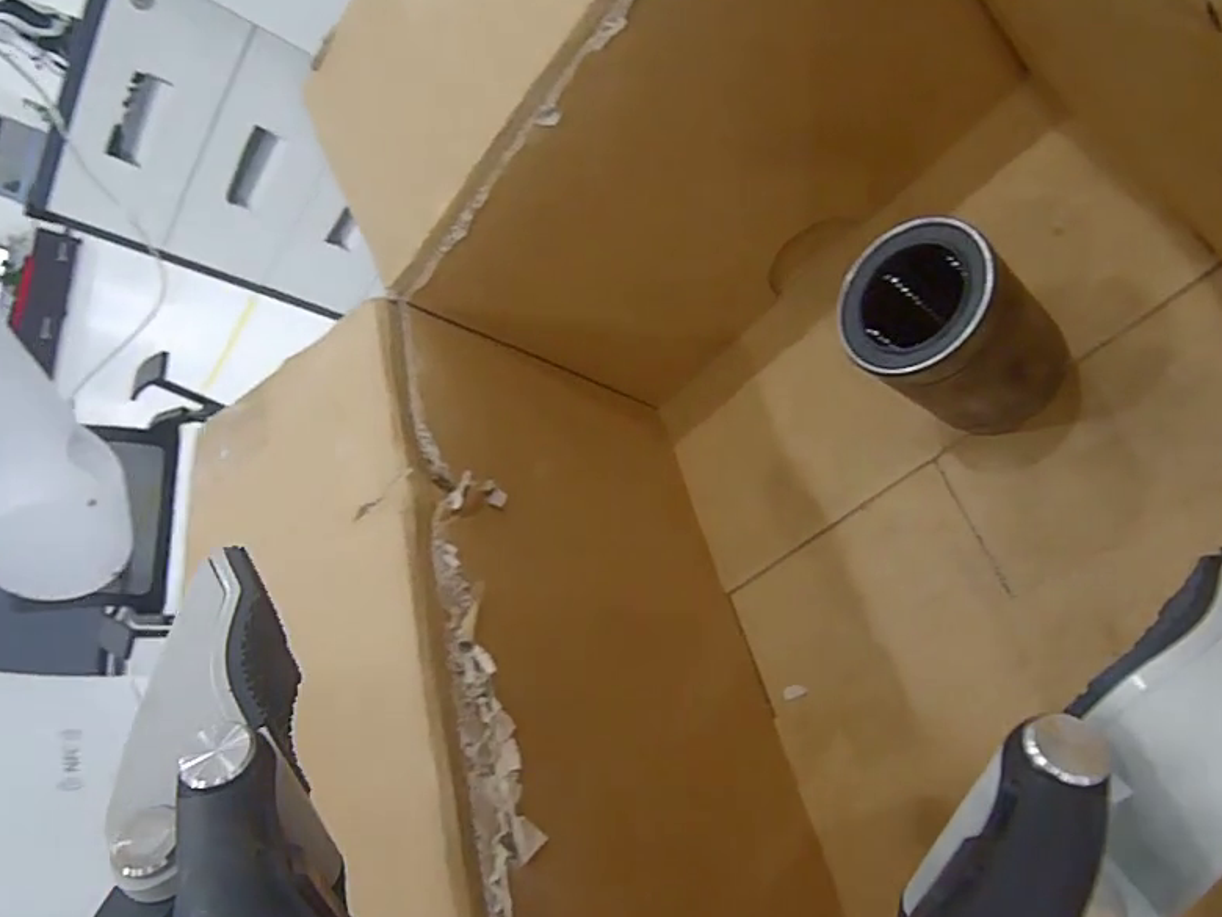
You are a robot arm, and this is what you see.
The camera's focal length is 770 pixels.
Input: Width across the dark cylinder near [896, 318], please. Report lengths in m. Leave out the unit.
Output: 0.049
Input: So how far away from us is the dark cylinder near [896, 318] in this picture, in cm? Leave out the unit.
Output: 25.9
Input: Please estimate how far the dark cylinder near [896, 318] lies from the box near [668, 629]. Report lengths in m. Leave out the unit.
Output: 0.146
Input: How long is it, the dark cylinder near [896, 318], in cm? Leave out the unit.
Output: 8.0
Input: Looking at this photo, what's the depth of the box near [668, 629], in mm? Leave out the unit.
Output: 305
